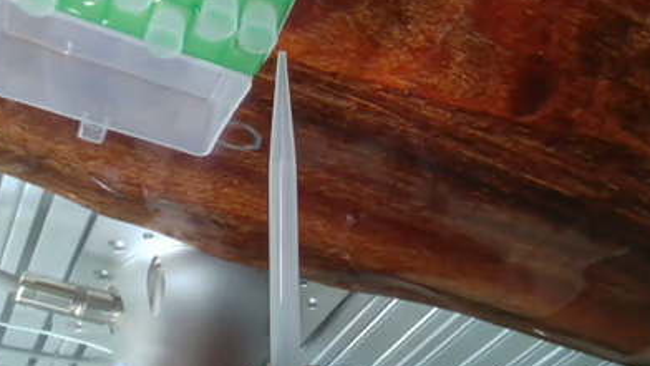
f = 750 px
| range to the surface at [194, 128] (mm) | 428 |
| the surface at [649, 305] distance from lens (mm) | 701 |
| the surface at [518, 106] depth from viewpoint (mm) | 526 |
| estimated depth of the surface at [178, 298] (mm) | 608 |
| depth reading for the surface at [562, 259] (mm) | 652 |
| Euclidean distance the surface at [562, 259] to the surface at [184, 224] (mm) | 323 |
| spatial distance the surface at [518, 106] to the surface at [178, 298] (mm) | 305 |
